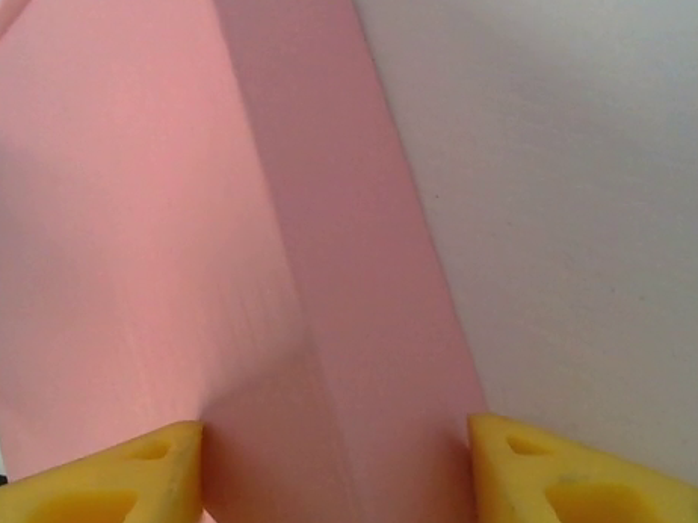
The pink box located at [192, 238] lies ahead of the gripper tips, along the gripper axis, by 6mm.
For the TCP to aim directly at the pink box, the required in-plane correction is 21mm to the left and 34mm up.
